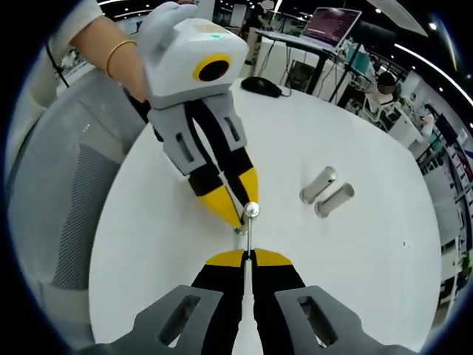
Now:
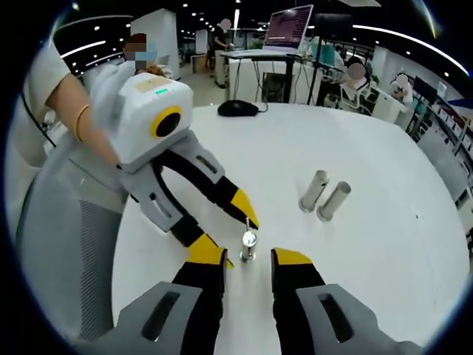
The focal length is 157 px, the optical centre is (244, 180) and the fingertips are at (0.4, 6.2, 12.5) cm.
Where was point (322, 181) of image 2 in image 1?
[329, 178]
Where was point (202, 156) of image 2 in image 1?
[230, 119]
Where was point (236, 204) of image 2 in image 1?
[242, 181]
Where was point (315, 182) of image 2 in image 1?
[321, 177]
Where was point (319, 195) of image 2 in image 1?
[322, 190]
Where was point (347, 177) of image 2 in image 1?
[353, 180]
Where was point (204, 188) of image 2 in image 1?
[219, 152]
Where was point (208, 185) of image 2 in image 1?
[224, 150]
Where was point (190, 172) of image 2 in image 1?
[212, 132]
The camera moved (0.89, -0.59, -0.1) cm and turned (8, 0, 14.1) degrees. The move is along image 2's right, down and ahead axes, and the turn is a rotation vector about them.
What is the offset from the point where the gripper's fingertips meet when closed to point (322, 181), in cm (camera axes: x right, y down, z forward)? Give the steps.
Match in image 1: (329, 178)
Lens distortion: small
With the camera's turn undone = (329, 178) rotated by (-8, 0, -14.1) degrees = (329, 179)
Parallax in x = 329 - 322 = 7 px, too small to triangulate
Depth by eye: about 16.5 cm
Right of the camera: about 9.0 cm
Down from the camera: about 0.1 cm
Offset = (right, down, depth) - fingertips = (9.0, 0.1, 16.5) - (0.4, 6.2, 12.5) = (8.6, -6.1, 4.0) cm
Between the fingers? no
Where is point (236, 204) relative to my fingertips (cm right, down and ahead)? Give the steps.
Match in image 1: (242, 181)
Lens distortion: small
With the camera's turn undone = (242, 181) rotated by (-8, 0, -14.1) degrees = (245, 203)
Parallax in x = 245 - 236 = 9 px, too small to triangulate
Depth by eye: about 15.7 cm
Right of the camera = (x - centre x) * depth / focal length = (236 - 244) * 15.7 / 157 = -0.8 cm
Down from the camera = (y - centre y) * depth / focal length = (204 - 180) * 15.7 / 157 = 2.4 cm
Offset = (right, down, depth) - fingertips = (-0.8, 2.4, 15.7) - (0.4, 6.2, 12.5) = (-1.2, -3.8, 3.2) cm
Between the fingers? no
